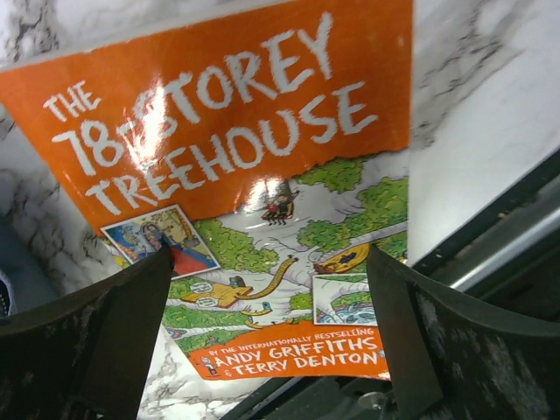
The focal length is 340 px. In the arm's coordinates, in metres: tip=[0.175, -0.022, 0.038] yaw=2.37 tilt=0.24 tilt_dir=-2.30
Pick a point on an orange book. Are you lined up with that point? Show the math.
Orange book: at (234, 133)
Spot straight below the gripper: (268, 253)
Gap right in the image ≈ -0.010 m
Gap up in the image ≈ 0.056 m
Image right, in the arm's axes = (cos(yaw), sin(yaw)) = (cos(2.37), sin(2.37)) = (-0.717, 0.697)
Image up, in the arm's axes = (-sin(yaw), cos(yaw)) = (-0.697, -0.717)
Move = gap right × image right + gap up × image up = -0.010 × (-0.717, 0.697) + 0.056 × (-0.697, -0.717) = (-0.032, -0.047) m
New position = tip + move = (0.175, -0.022) + (-0.032, -0.047) = (0.143, -0.069) m
Length of the move = √((-0.032)² + (-0.047)²) = 0.057 m
Lined up (within 0.02 m)? 0.057 ≥ 0.02, so no
